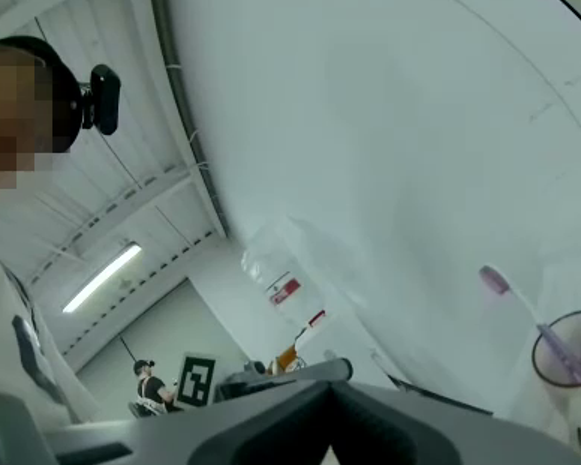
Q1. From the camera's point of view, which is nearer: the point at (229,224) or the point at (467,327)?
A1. point at (467,327)

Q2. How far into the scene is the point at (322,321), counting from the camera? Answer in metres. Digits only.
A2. 1.056

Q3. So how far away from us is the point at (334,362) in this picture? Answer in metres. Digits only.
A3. 0.194

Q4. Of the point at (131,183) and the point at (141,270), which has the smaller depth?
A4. point at (131,183)

